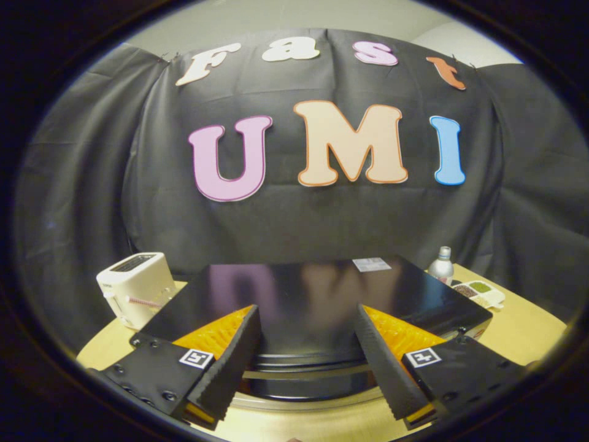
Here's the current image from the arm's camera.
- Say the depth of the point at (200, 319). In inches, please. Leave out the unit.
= 6.1
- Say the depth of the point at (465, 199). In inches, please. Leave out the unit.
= 22.3
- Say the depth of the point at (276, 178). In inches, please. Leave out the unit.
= 23.4
